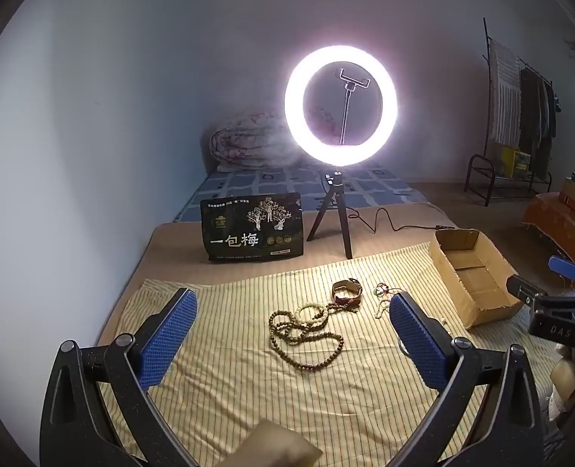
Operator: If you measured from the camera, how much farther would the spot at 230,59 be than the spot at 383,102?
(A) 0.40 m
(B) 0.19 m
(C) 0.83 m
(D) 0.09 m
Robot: C
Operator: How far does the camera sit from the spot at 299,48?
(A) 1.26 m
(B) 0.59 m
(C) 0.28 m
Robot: A
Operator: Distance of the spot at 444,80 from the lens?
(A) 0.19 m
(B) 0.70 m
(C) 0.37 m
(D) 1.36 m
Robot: D
